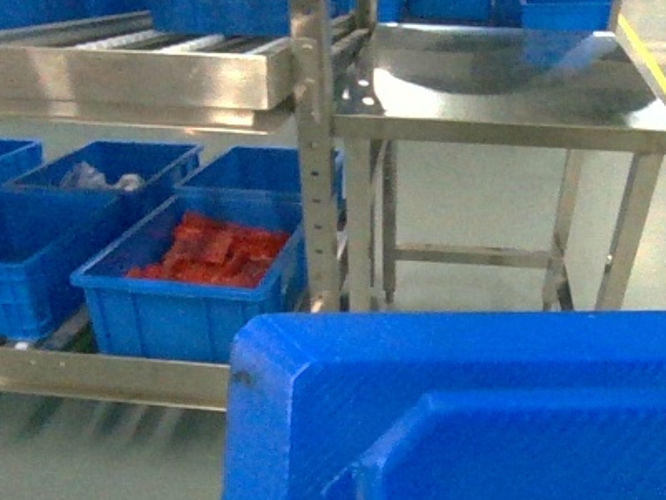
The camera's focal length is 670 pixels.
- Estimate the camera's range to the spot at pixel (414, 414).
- It's roughly 0.06 meters from the lens.
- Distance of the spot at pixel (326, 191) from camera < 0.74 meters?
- No
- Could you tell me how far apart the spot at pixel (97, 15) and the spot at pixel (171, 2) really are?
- I'd say 0.21 meters.
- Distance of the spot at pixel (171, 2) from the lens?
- Around 1.44 meters.
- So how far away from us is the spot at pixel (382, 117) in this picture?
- Around 1.11 meters.
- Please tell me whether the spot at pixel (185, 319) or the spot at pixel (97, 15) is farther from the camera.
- The spot at pixel (97, 15) is more distant.
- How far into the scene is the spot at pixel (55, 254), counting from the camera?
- About 1.41 meters.
